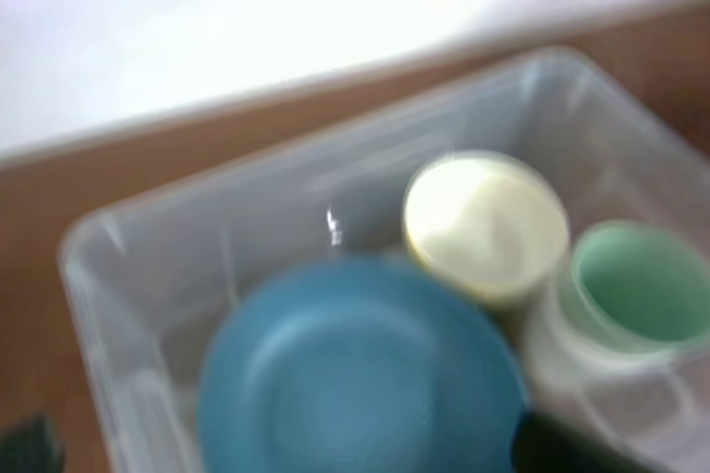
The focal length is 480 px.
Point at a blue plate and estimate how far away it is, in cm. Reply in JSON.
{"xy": [363, 398], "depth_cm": 33.9}
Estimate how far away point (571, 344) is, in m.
0.287
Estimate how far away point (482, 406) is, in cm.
31.5
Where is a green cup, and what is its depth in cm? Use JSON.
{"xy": [640, 294], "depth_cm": 30.3}
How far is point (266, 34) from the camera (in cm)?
48.4
